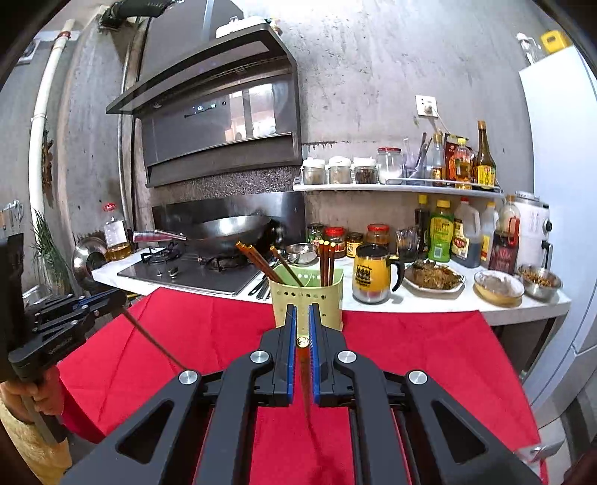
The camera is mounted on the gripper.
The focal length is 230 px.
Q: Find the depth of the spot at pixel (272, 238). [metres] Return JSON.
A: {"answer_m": 1.011}
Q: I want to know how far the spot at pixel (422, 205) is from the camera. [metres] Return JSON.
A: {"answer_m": 0.775}
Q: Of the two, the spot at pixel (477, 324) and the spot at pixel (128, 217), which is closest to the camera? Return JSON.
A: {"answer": "spot at pixel (477, 324)"}
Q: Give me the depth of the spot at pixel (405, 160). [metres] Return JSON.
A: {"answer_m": 0.697}
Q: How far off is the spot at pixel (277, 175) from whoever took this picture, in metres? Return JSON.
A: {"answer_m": 0.914}
